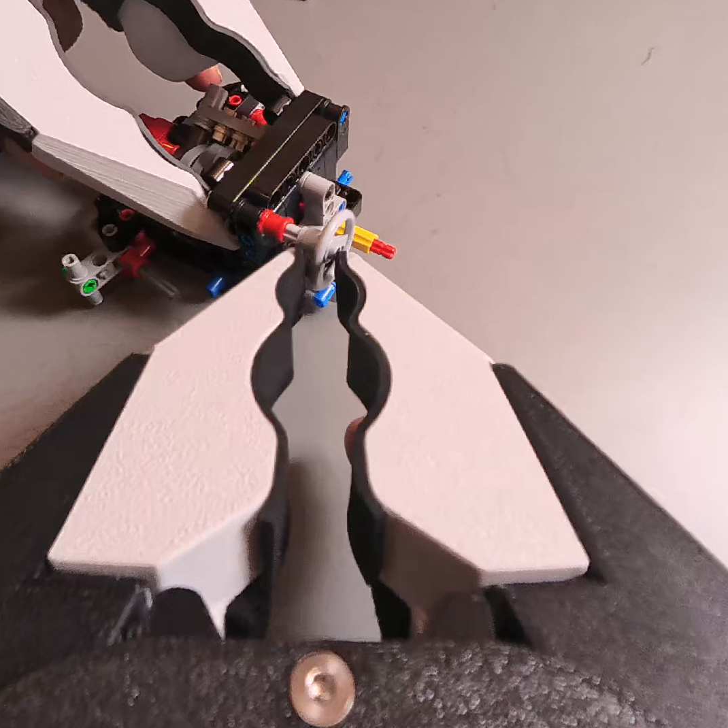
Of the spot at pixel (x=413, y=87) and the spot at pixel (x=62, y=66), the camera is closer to the spot at pixel (x=62, y=66).
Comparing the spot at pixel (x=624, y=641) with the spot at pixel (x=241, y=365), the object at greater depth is the spot at pixel (x=241, y=365).
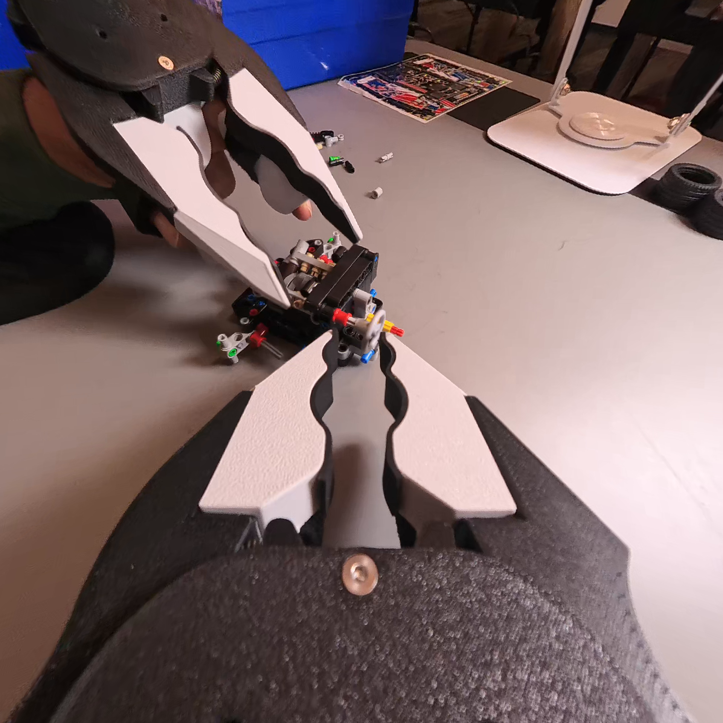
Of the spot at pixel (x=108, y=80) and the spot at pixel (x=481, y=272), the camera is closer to the spot at pixel (x=108, y=80).
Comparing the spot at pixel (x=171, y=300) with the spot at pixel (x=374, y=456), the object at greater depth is the spot at pixel (x=171, y=300).
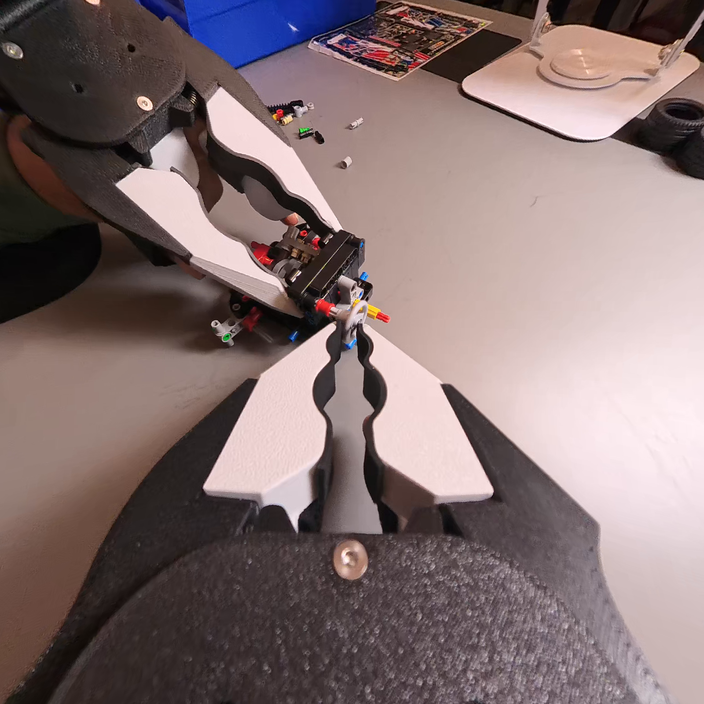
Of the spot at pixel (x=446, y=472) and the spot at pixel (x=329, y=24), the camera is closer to the spot at pixel (x=446, y=472).
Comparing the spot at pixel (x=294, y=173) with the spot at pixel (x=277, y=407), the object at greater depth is the spot at pixel (x=294, y=173).
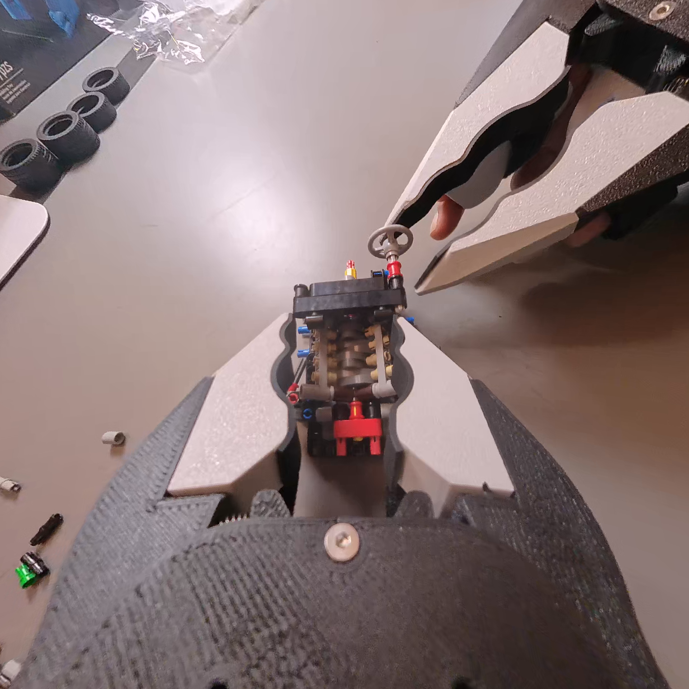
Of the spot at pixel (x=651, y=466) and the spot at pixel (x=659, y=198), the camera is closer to the spot at pixel (x=659, y=198).
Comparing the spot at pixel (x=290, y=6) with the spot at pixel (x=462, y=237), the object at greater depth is the spot at pixel (x=290, y=6).
